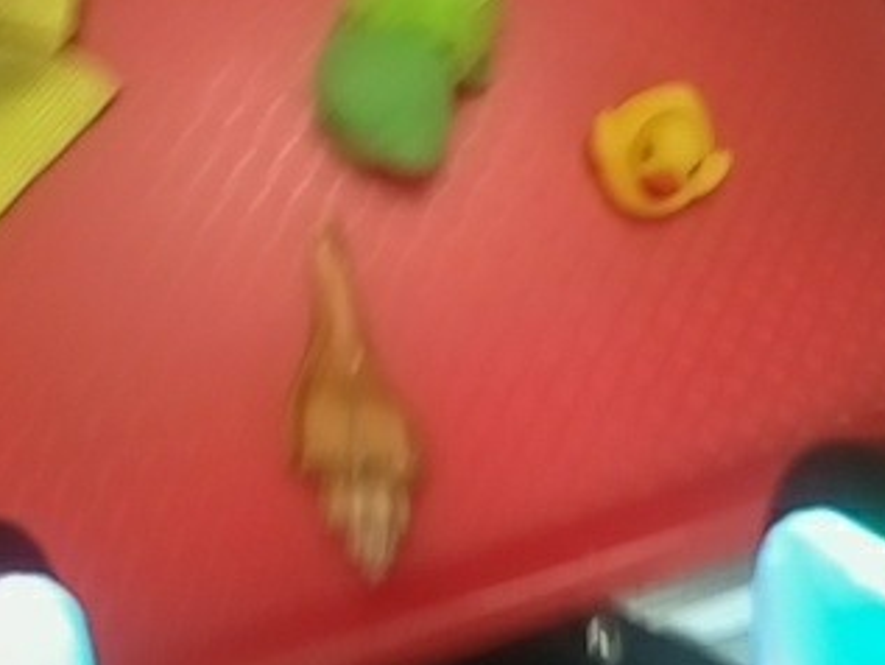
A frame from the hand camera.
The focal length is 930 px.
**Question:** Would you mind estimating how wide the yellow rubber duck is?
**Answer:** 3.1 cm

